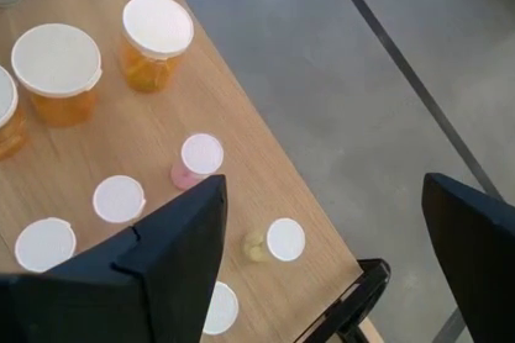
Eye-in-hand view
Tell me the gap between the fingertips and the white cap @ (x=56, y=57).

7.8 inches

Tell me the gap between the fingertips and the small medicine bottle @ (x=157, y=21).

8.0 inches

